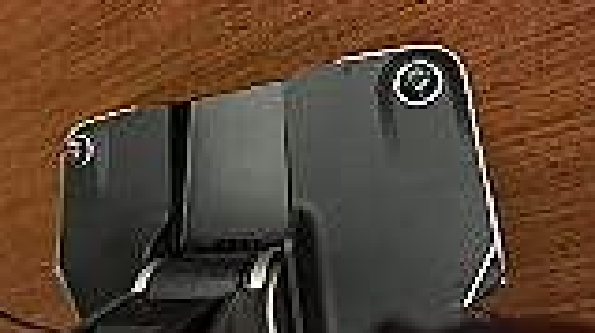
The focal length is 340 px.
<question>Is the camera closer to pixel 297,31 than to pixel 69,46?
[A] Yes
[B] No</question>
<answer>A</answer>
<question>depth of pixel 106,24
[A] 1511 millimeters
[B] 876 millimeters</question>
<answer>B</answer>
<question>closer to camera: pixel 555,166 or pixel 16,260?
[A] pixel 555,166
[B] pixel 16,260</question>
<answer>A</answer>
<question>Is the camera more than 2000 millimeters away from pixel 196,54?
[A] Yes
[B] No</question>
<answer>B</answer>
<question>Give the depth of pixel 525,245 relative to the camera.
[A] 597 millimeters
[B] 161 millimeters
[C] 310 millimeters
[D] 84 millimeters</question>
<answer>A</answer>
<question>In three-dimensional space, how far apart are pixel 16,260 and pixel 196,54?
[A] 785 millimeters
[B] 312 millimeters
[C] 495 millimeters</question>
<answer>A</answer>
